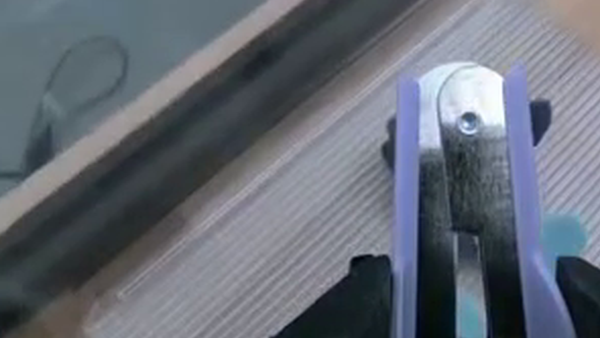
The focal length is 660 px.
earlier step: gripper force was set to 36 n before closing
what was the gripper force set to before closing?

36 n

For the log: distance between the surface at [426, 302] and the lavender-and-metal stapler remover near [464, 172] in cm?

2.1

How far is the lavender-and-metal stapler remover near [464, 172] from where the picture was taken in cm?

10.2

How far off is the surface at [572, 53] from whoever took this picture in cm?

24.6

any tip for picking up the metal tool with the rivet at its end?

grip it by its purple sides

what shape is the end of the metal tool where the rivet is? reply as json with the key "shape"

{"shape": "rounded"}

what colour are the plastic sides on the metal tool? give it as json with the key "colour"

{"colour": "purple"}

